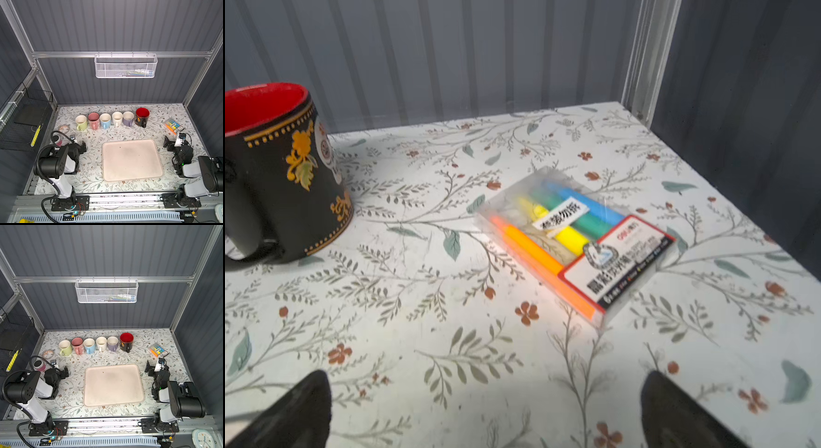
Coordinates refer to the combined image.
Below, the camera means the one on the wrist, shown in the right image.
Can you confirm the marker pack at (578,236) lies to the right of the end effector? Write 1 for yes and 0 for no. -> 1
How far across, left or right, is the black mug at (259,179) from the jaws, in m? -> Left by 0.162 metres
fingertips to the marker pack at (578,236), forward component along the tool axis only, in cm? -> 14.8 centimetres
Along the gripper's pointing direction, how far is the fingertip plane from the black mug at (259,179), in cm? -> 15.2 centimetres
